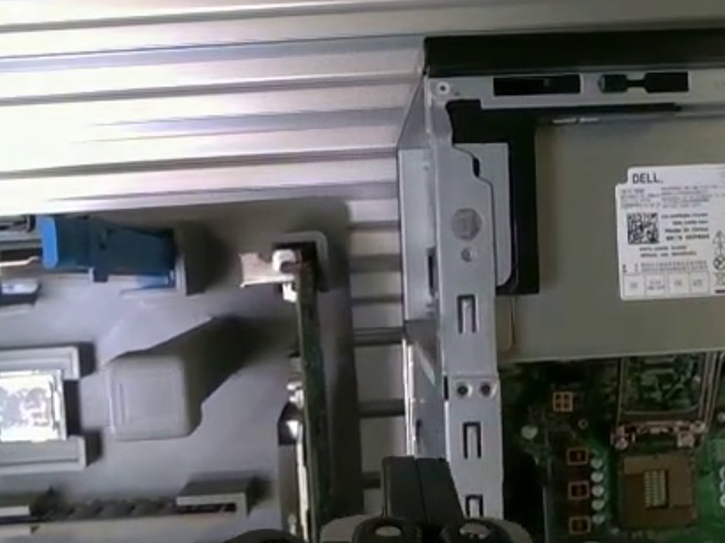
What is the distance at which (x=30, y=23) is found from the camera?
377mm

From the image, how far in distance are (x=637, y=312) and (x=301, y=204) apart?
201 millimetres

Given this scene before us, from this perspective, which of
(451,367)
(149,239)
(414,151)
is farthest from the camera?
(414,151)

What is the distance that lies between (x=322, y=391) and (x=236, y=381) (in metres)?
0.055

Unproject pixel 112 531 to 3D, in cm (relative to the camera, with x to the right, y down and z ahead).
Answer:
(-13.3, 13.8, 37.2)

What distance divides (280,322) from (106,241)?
13.3 centimetres

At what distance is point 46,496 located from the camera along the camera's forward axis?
0.372 meters

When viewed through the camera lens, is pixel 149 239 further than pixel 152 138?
No

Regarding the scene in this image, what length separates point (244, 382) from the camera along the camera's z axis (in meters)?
0.373

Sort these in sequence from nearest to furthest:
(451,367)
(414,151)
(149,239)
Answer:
(451,367)
(149,239)
(414,151)

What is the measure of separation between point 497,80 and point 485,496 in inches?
4.94

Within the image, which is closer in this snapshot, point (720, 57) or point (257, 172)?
point (720, 57)

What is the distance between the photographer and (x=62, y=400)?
1.195 feet

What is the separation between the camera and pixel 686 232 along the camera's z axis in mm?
223

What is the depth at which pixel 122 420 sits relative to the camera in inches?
9.36

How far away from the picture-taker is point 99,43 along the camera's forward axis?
37.7 centimetres

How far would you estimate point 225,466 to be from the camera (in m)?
0.374

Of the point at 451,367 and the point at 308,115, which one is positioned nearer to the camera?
the point at 451,367

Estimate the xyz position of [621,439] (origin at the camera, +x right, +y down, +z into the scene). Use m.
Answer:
(0.136, 0.088, 0.366)

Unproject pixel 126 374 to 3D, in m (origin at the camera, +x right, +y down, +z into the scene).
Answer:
(-0.080, 0.035, 0.237)

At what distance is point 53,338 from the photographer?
37.2cm

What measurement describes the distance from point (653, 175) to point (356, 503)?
0.785 ft

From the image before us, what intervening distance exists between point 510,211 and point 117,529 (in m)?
0.284
